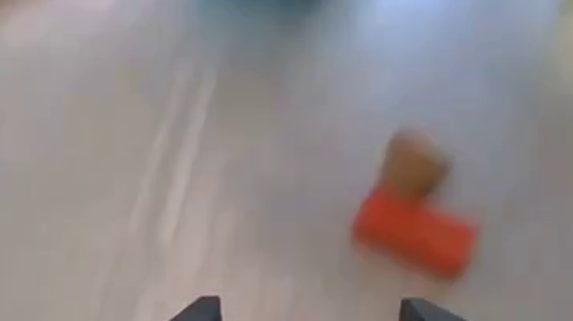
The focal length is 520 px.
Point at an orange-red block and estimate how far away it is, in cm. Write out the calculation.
Position in the image: (399, 223)
Edge pixels: (360, 207), (470, 254)
Apparent span = √((470 − 360)² + (254 − 207)²) = 120 px
Real span ≈ 6.1 cm
Depth = focal length × real span ÷ apparent span = 520 × 6.1 ÷ 120 = 26.4 cm
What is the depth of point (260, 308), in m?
0.266
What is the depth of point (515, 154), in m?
0.325
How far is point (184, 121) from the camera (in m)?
0.337
